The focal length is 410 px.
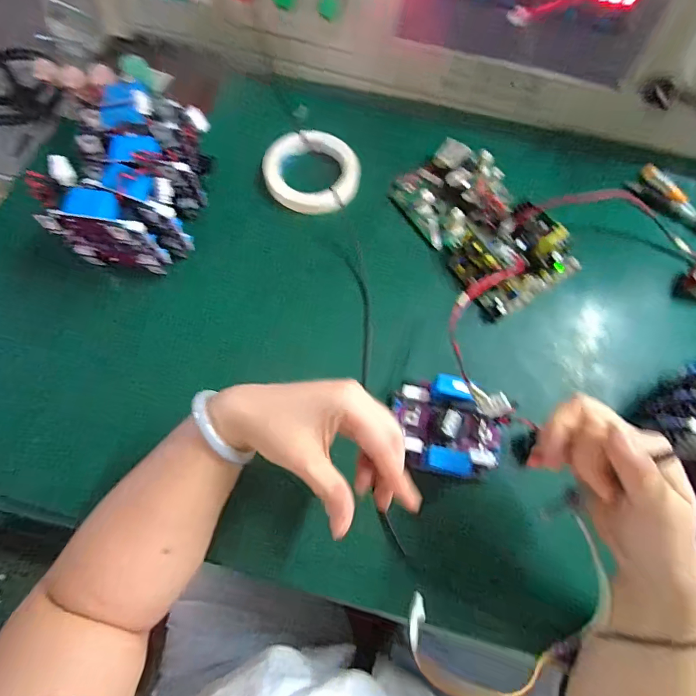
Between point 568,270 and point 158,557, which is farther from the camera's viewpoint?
point 568,270

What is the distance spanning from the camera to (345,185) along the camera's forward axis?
18.71 inches

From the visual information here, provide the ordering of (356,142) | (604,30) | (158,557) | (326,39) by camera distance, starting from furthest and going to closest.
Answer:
(356,142), (326,39), (604,30), (158,557)

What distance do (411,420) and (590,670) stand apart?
0.773 feet

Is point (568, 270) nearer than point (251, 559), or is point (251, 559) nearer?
point (251, 559)

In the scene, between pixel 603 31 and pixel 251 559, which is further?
pixel 603 31

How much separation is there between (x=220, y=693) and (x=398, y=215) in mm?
465

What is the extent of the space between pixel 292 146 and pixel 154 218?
18.4cm

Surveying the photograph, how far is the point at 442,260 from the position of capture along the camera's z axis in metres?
0.453

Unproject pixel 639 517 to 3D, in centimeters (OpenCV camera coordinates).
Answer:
(17.7, 10.3, 25.0)

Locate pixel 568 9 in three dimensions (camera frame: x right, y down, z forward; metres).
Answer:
(0.219, -0.337, 0.411)

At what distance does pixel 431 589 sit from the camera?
0.349 meters

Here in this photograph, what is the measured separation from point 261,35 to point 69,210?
30.3 cm

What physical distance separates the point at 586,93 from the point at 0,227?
0.655 meters

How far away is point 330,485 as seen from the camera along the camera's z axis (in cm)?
26.9

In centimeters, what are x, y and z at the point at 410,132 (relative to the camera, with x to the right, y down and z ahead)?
(7.9, -27.3, 52.3)

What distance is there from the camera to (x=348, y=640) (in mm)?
515

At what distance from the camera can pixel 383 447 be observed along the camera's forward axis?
0.915 feet

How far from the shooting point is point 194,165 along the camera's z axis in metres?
0.458

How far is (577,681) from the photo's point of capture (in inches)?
13.00

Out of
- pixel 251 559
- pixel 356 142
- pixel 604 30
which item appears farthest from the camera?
pixel 356 142

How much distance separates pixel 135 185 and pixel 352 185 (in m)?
0.227

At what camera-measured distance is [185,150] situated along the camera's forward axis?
443mm
